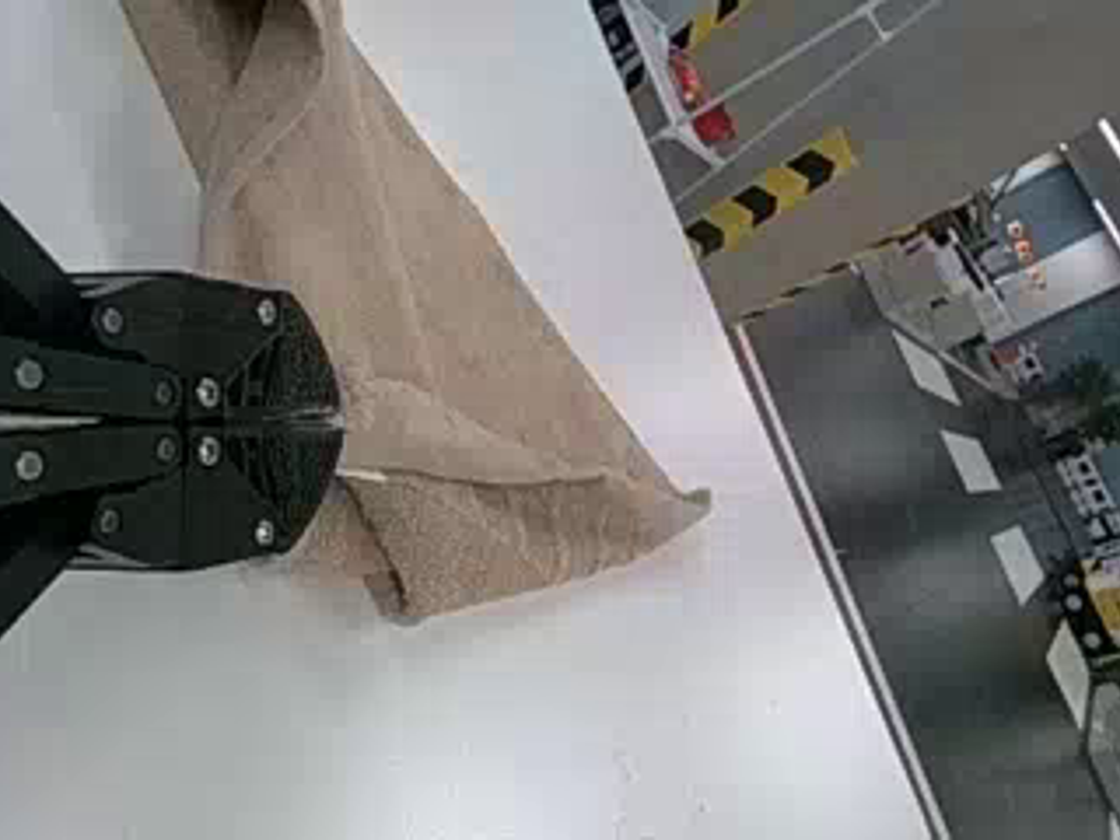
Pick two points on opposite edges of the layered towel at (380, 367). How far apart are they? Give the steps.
Real span ~ 27.9 cm
Edge pixels: (145, 51), (544, 587)
Span in the image = sqrt((544 - 145)**2 + (587 - 51)**2) = 668 px
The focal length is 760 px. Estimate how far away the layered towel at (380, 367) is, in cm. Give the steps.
Depth = focal length * real span / span in the image = 760 * 27.9 / 668 = 31.7 cm
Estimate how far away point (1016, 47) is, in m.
1.913
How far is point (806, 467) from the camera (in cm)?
333.7
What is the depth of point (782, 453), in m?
3.140
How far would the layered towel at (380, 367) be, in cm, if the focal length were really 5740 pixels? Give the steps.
Depth = focal length * real span / span in the image = 5740 * 27.9 / 668 = 239.7 cm
